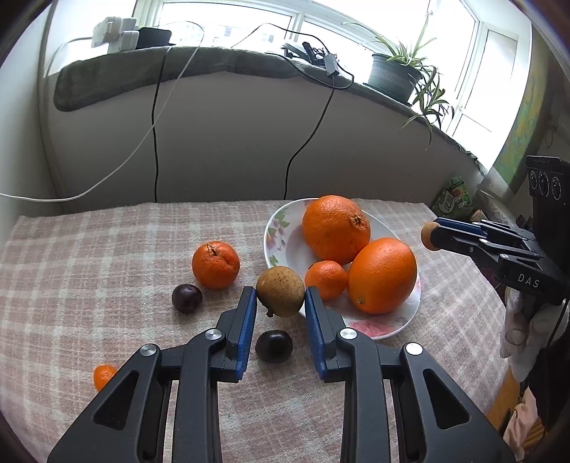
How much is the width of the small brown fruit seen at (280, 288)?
I'd estimate 1.0 in.
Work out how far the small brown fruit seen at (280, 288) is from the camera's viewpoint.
The camera is 4.4 in from the small brown fruit seen at (280, 288).
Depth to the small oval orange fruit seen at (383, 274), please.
Roughly 6.4 in from the viewpoint.
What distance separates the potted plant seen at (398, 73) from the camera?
Looks like 14.7 in.
